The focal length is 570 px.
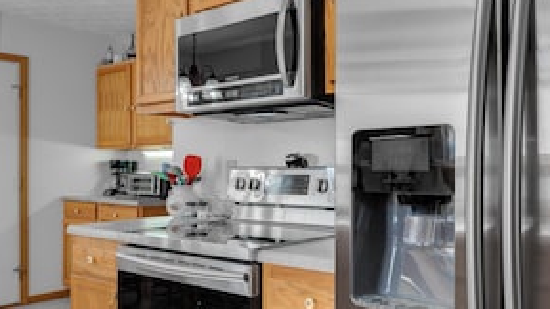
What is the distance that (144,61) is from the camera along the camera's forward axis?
288 centimetres

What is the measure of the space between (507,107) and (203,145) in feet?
7.07

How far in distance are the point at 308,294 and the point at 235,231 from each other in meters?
0.69

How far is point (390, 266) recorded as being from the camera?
1.29 m

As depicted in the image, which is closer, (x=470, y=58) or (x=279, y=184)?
(x=470, y=58)

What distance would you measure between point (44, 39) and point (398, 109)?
183 inches

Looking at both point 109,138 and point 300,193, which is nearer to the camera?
point 300,193

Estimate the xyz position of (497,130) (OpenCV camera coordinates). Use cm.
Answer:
(39, -4, 97)

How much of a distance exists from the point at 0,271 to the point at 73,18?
2109 millimetres

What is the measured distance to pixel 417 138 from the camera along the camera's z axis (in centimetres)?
114

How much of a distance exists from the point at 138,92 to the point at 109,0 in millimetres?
1787

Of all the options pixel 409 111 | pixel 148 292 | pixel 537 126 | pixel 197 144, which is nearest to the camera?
pixel 537 126

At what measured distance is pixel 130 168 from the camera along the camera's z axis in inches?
219

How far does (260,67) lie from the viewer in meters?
2.21

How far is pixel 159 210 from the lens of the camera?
463cm

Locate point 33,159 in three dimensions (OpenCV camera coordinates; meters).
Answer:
(-1.96, 0.05, 5.12)

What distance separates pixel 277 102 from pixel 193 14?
0.69 m

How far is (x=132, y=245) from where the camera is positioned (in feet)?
7.20

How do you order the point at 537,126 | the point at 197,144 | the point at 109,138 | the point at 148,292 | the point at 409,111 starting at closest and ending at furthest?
1. the point at 537,126
2. the point at 409,111
3. the point at 148,292
4. the point at 197,144
5. the point at 109,138

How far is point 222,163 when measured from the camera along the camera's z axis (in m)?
2.82

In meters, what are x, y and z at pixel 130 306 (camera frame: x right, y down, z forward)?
(-0.51, 0.56, 2.17)

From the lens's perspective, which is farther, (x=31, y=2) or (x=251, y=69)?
(x=31, y=2)

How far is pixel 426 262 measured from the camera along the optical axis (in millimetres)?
1209
